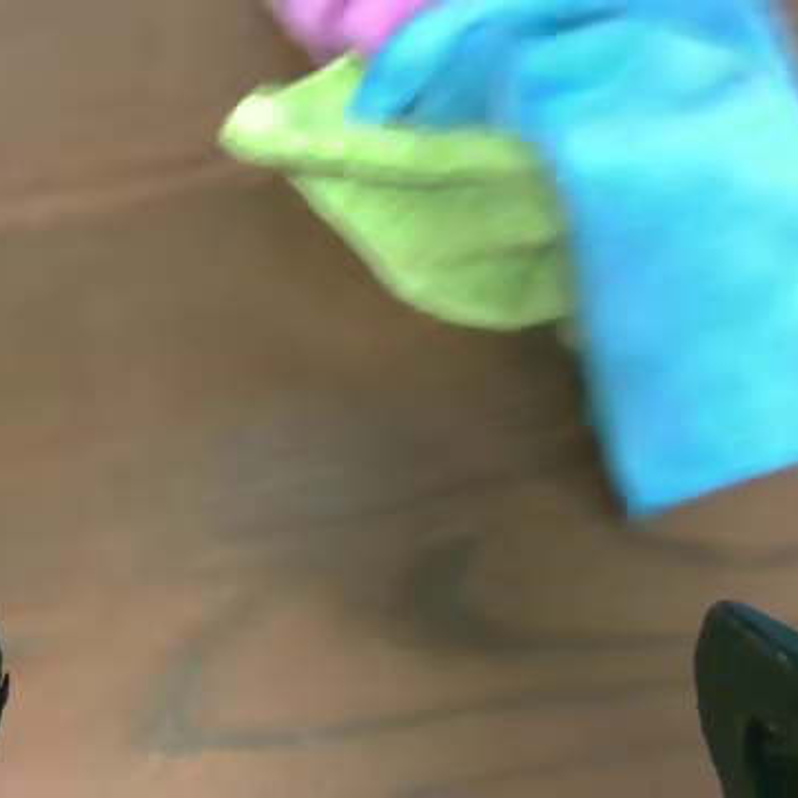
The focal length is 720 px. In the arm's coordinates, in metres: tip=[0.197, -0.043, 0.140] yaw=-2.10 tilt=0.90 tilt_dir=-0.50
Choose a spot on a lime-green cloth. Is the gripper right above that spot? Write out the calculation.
Lime-green cloth: at (435, 198)
Spot straight below the gripper: (354, 719)
Gap right in the image: about 0.031 m
Gap up in the image: about 0.178 m
Image right, in the arm's axes = (cos(yaw), sin(yaw)) = (cos(-2.10), sin(-2.10)) = (-0.505, -0.863)
Image up, in the arm's axes = (-sin(yaw), cos(yaw)) = (0.863, -0.505)
Move = gap right * image right + gap up * image up = 0.031 * (-0.505, -0.863) + 0.178 * (0.863, -0.505) = (0.138, -0.117) m
Target = tip + move = (0.197, -0.043) + (0.138, -0.117) = (0.335, -0.160) m
Distance to move = sqrt(0.138^2 + (-0.117)^2) = 0.181 m
Lined up (within 0.02 m)? 0.181 >= 0.02, so no
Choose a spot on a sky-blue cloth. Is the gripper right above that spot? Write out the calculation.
Sky-blue cloth: at (739, 300)
Spot straight below the gripper: (354, 719)
Gap right in the image: about 0.133 m
Gap up in the image: about 0.130 m
Image right, in the arm's axes = (cos(yaw), sin(yaw)) = (cos(-2.10), sin(-2.10)) = (-0.505, -0.863)
Image up, in the arm's axes = (-sin(yaw), cos(yaw)) = (0.863, -0.505)
Move = gap right * image right + gap up * image up = 0.133 * (-0.505, -0.863) + 0.130 * (0.863, -0.505) = (0.045, -0.180) m
Target = tip + move = (0.197, -0.043) + (0.045, -0.180) = (0.242, -0.223) m
Distance to move = sqrt(0.045^2 + (-0.180)^2) = 0.186 m
Lined up (within 0.02 m)? 0.186 >= 0.02, so no
